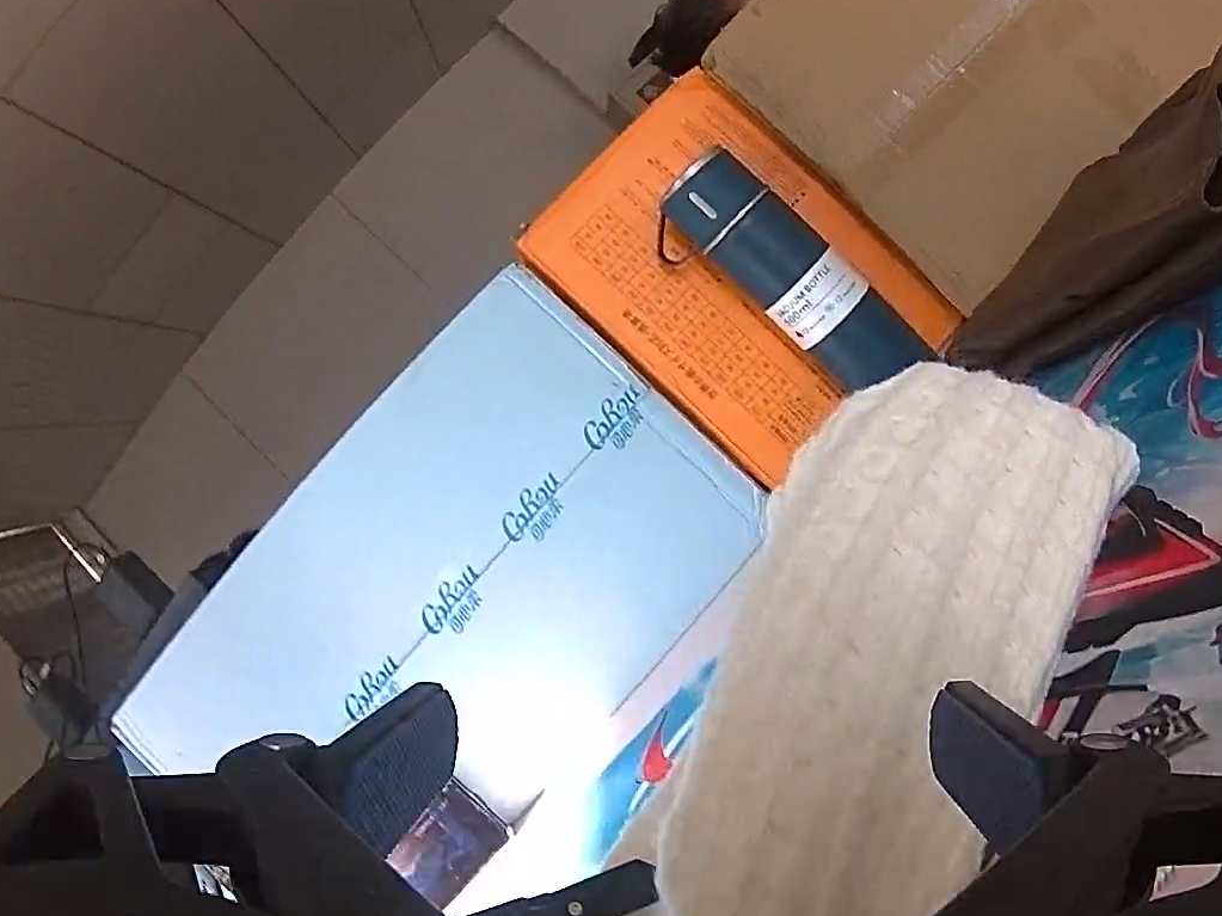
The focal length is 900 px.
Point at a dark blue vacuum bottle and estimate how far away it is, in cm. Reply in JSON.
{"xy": [827, 309], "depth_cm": 58.0}
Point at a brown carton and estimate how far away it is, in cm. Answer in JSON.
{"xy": [987, 24], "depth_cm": 54.1}
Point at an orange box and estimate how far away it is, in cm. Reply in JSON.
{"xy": [681, 325], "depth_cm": 64.3}
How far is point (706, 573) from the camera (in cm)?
64.8
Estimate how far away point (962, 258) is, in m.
0.607
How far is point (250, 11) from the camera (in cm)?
239.1
